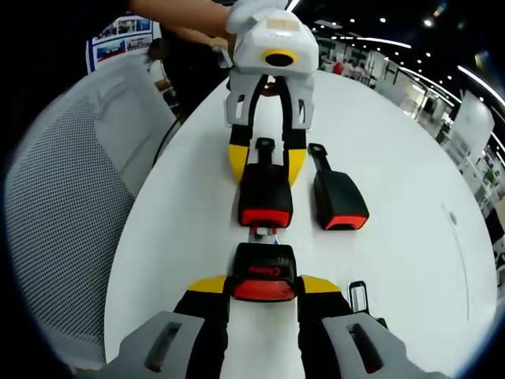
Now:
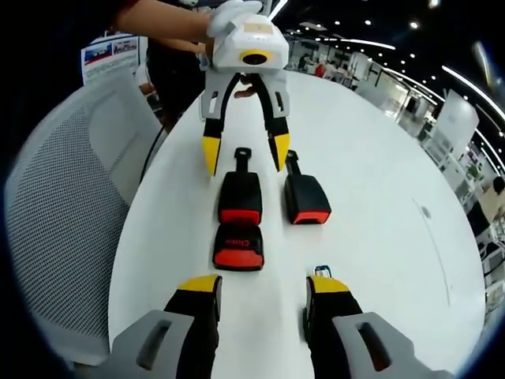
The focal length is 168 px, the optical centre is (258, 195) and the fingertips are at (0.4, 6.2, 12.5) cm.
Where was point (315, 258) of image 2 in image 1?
[350, 271]
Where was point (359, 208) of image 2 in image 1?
[392, 213]
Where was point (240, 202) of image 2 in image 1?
[266, 201]
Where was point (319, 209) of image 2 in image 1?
[356, 213]
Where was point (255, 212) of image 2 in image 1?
[284, 212]
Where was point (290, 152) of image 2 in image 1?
[317, 147]
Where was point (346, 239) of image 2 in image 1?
[380, 248]
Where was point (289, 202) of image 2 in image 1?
[322, 203]
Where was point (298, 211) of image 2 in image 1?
[332, 214]
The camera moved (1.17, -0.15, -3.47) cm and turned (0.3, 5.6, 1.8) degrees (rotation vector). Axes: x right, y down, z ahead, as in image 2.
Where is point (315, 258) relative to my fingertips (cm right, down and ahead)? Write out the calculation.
Same point in image 1: (350, 271)
Lens distortion: too large to triangulate
Depth by eye ≈ 18.6 cm
Right of the camera ≈ 7.0 cm
Down from the camera ≈ 7.6 cm
From the fingertips = (right, down, depth) - fingertips = (7.0, 7.6, 18.6) - (0.4, 6.2, 12.5) = (6.6, 1.4, 6.1) cm
Would closing now pinch that exact spot? no
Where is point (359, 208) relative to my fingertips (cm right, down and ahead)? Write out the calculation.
Same point in image 1: (392, 213)
Lens distortion: too large to triangulate
Depth by eye ≈ 24.4 cm
Right of the camera ≈ 17.0 cm
Down from the camera ≈ 2.2 cm
From the fingertips = (right, down, depth) - fingertips = (17.0, 2.2, 24.4) - (0.4, 6.2, 12.5) = (16.6, -4.0, 11.9) cm
Would closing now pinch that exact spot? no
